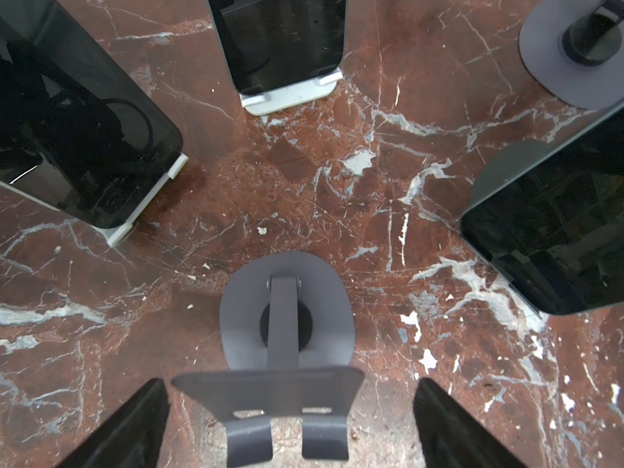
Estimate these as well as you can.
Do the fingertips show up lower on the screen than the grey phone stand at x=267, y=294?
Yes.
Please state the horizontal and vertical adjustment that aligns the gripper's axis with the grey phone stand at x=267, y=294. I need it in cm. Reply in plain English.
To center the grey phone stand at x=267, y=294 on the tool axis, the gripper moves 1.4 cm to the left and 2.6 cm down.
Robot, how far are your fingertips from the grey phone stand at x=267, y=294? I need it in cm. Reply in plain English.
From the end effector fingertips to the grey phone stand at x=267, y=294 it is 8.8 cm.
